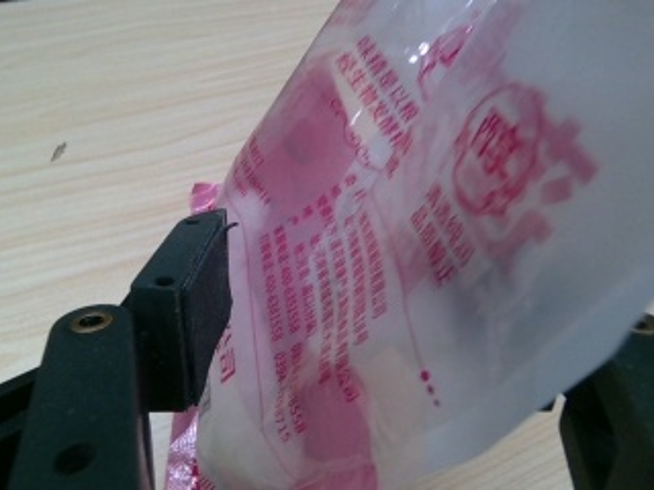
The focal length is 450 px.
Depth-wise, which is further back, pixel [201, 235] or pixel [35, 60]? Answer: It would be pixel [35, 60].
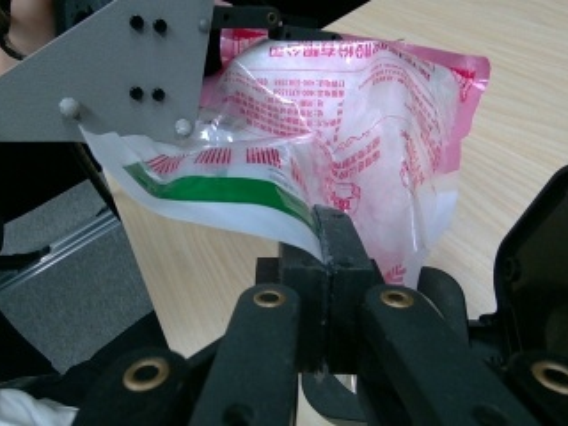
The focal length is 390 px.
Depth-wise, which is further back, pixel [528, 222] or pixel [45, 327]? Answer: It would be pixel [45, 327].
